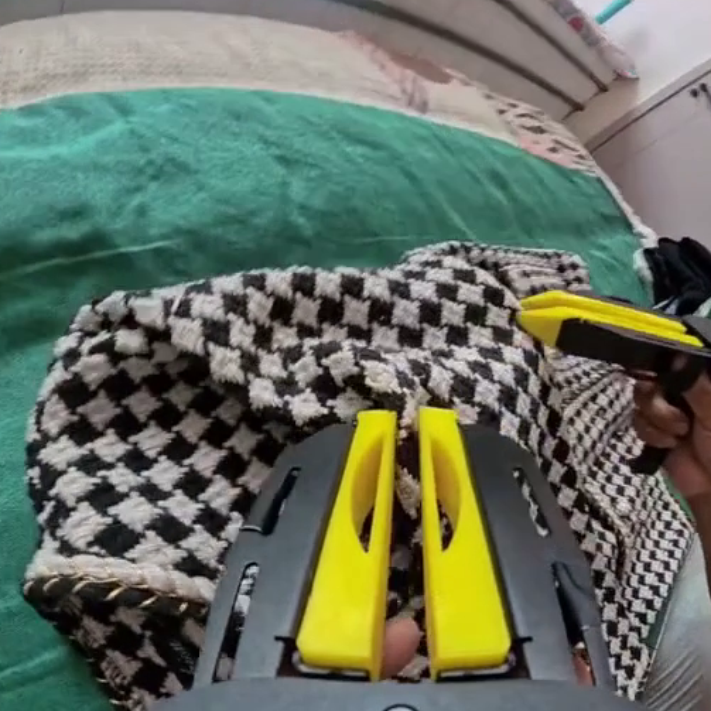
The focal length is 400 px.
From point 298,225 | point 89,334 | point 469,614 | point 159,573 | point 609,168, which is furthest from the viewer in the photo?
point 609,168

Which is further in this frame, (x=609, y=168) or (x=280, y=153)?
(x=609, y=168)

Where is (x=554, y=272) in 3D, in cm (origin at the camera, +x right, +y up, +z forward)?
(25.9, 11.9, 48.1)

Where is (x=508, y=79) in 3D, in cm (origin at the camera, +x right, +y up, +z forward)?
(65.2, 133.0, 156.1)

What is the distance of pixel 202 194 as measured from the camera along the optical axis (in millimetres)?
271

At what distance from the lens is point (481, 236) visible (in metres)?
0.438

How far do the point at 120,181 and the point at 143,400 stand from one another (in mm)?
160

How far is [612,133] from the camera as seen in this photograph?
189.6 centimetres

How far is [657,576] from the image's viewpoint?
35.7cm

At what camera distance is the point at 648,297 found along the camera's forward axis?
0.754 metres

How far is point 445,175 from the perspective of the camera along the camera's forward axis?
0.444 m

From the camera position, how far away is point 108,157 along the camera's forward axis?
0.780ft

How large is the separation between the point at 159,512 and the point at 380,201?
31.5cm

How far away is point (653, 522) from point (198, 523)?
1.866ft

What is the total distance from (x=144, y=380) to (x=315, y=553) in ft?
0.502

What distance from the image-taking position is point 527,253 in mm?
459

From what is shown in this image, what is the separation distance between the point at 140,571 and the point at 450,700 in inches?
5.33

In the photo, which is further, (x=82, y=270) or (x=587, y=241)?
(x=587, y=241)

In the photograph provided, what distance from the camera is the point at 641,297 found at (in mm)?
734

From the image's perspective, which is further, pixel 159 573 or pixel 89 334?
pixel 89 334

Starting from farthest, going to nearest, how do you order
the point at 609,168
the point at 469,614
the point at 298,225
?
the point at 609,168
the point at 298,225
the point at 469,614

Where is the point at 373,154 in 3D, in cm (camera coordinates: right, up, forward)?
(1.3, 20.5, 38.4)

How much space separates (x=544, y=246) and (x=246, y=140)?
43.2 centimetres
